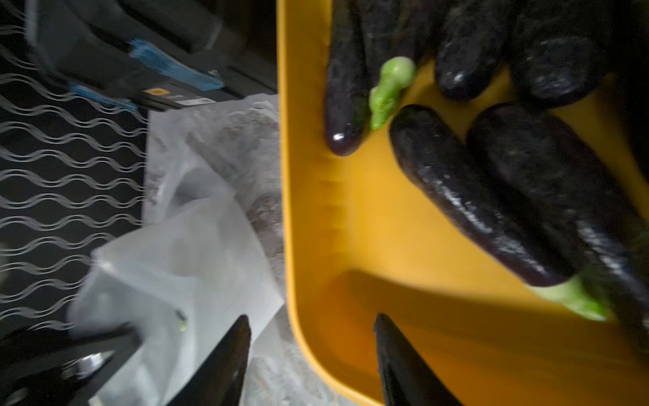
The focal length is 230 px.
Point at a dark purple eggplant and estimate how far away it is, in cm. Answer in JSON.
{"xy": [348, 79], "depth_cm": 19.1}
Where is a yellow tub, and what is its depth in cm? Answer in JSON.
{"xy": [377, 254], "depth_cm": 21.3}
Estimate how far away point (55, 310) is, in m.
0.467
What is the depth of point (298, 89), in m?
0.188
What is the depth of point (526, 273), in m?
0.134
